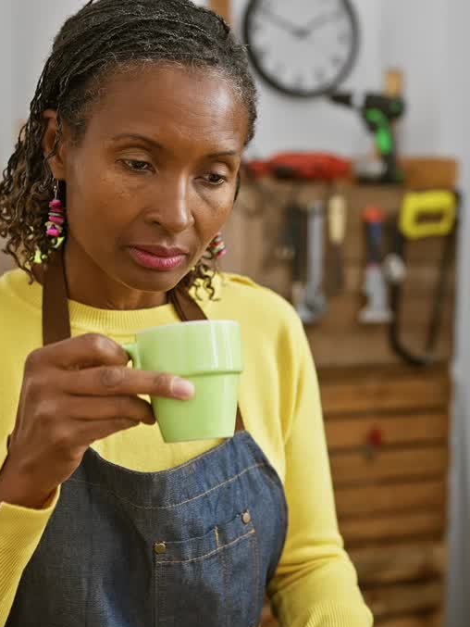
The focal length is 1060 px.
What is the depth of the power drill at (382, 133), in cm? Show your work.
Edges: (337, 90), (397, 179)
Real size ≈ 31.4 cm
Size in the image = √((397 - 337)² + (179 - 90)²) = 107 px
Depth = focal length × real size / size in the image = 1060 × 31.4 / 107 = 311.1 cm
